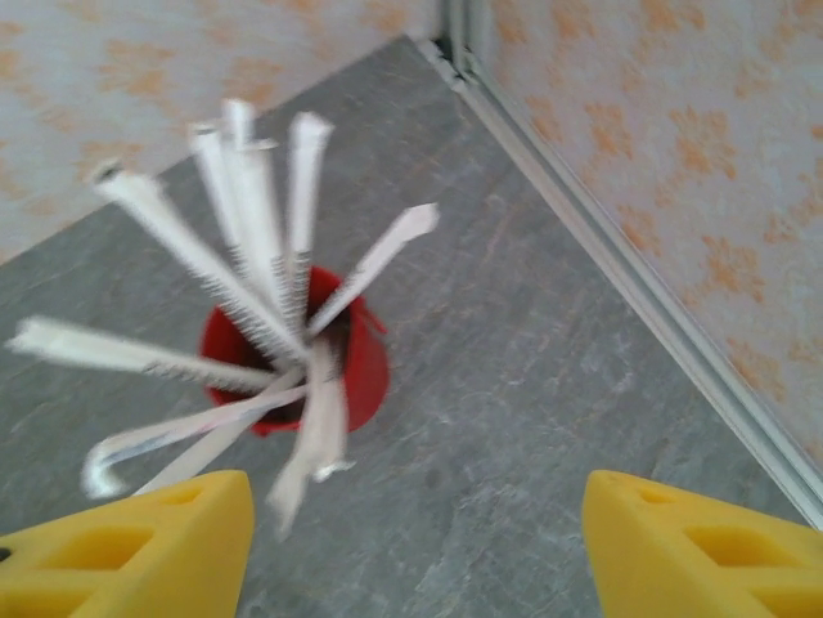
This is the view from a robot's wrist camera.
Rotating the picture 90 degrees counterclockwise, which would sit farther right, the red cup seen at (224, 344) or the white stick seen at (418, 219)?
(A) the white stick (B) the red cup
B
Would the red cup seen at (224, 344) be in the half of this photo touching the neighbouring image if the neighbour went on the right?
(A) no (B) yes
A
If a robot asked for the rightmost of the white stick seen at (418, 219) and the red cup seen at (224, 344) picked the white stick seen at (418, 219), did it make a mistake?
(A) yes (B) no
B
